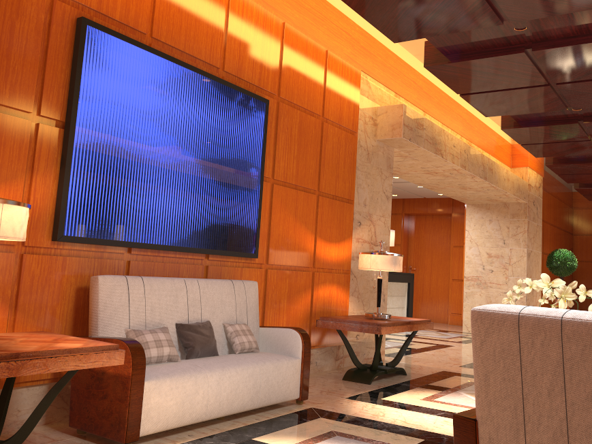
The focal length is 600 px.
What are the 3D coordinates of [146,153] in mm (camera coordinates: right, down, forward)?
(-1069, -492, 4348)

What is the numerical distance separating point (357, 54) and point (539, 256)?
8160 mm

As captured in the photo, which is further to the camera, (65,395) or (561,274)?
(561,274)

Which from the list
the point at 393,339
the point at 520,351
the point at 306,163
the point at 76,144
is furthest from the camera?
the point at 393,339

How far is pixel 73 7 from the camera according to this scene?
3.92m

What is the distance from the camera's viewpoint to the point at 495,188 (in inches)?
424

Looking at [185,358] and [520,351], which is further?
[185,358]

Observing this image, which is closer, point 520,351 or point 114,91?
point 520,351

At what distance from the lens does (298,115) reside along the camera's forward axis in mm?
6011

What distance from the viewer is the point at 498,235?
12.6m

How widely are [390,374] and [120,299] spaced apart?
3.60 meters

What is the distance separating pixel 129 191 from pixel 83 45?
1.00 m

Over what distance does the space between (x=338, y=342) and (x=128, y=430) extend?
3.58 metres

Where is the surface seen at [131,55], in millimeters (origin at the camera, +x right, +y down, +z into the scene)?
(-1150, -1168, 4224)

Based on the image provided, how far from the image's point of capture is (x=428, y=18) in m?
5.14

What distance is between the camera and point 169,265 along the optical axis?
461 cm

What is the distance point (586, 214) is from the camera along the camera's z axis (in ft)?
58.9

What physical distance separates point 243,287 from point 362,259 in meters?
1.65

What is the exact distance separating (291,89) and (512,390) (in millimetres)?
4425

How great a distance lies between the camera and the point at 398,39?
5639 mm

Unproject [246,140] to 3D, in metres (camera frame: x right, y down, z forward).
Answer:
(-0.43, -0.71, 5.27)

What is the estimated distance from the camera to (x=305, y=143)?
20.1 feet

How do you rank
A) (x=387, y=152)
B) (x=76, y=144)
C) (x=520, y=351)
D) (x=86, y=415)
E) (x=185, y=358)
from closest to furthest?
(x=520, y=351) → (x=86, y=415) → (x=76, y=144) → (x=185, y=358) → (x=387, y=152)
